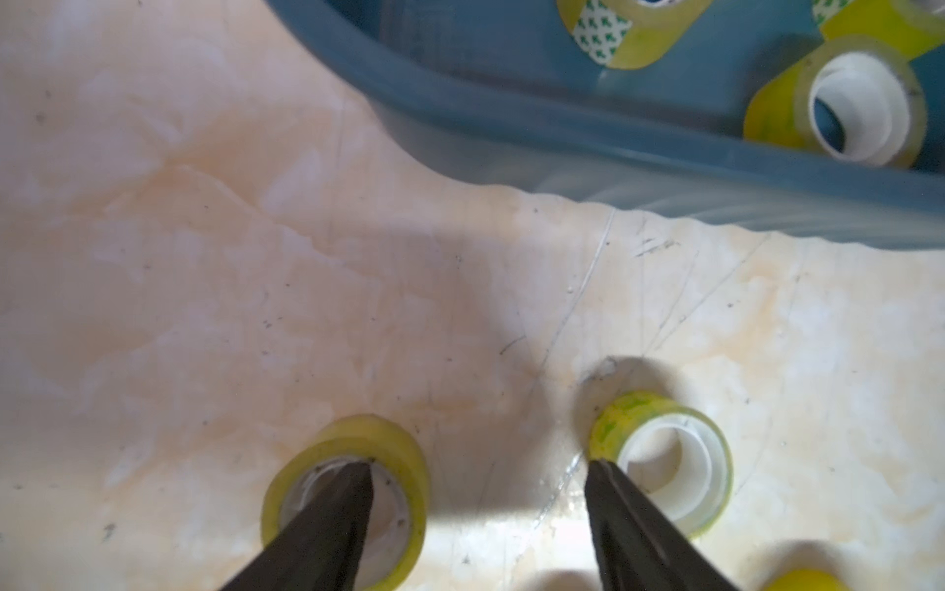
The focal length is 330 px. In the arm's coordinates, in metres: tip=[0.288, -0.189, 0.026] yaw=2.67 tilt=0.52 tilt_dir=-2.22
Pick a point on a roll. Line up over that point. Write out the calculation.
Roll: pixel (404, 453)
Spot straight below the gripper: (472, 454)
Error right in the picture ≈ -0.021 m
Error up in the picture ≈ 0.006 m
Picture right, in the arm's axes = (cos(yaw), sin(yaw)) = (cos(2.67), sin(2.67)) = (-0.891, 0.454)
Picture up, in the arm's axes = (-sin(yaw), cos(yaw)) = (-0.454, -0.891)
Move = error right · picture right + error up · picture up = -0.021 · (-0.891, 0.454) + 0.006 · (-0.454, -0.891) = (0.016, -0.015) m
New position = tip + move = (0.288, -0.189) + (0.016, -0.015) = (0.304, -0.204) m
Distance to move = √(0.016² + (-0.015)²) = 0.022 m
Lined up to begin with (within 0.02 m)? 0.022 ≥ 0.02, so no
